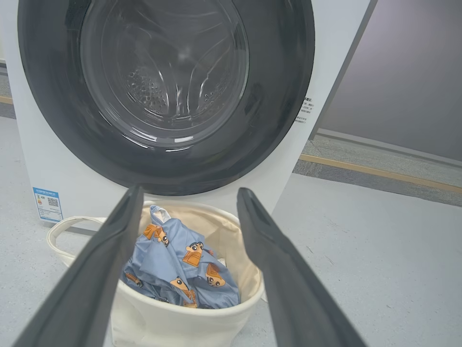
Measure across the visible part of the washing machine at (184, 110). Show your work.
Actual span ≈ 62.0 cm
Endpoints: (15, 110), (321, 110)
Apparent span = 321 − 15 = 306 px
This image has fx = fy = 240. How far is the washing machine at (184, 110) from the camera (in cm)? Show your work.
Depth = focal length × actual span ÷ apparent span = 240 × 62.0 ÷ 306 = 48.6 cm
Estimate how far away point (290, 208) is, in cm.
100.2
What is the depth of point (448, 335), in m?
0.610
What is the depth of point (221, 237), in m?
0.575
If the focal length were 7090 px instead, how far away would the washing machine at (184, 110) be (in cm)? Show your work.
Depth = focal length × actual span ÷ apparent span = 7090 × 62.0 ÷ 306 = 1436.5 cm
